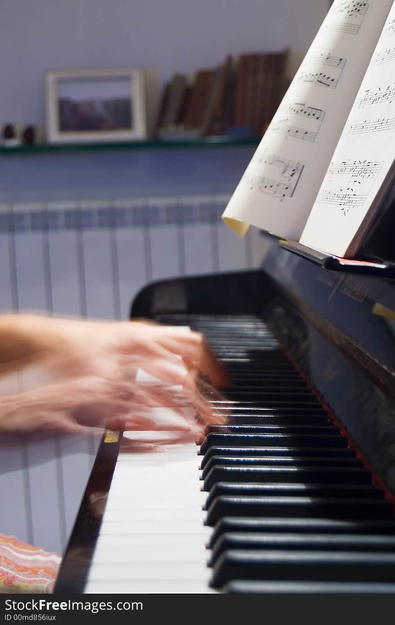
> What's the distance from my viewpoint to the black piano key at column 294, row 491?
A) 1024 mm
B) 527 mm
B
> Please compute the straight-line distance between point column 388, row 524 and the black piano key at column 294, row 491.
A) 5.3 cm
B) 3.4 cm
A
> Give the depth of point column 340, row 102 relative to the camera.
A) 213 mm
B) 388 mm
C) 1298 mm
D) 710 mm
D
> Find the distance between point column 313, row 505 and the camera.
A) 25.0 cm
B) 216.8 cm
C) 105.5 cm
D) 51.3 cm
D
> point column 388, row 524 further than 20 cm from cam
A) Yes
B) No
A
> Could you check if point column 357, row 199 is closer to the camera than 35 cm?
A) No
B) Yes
A
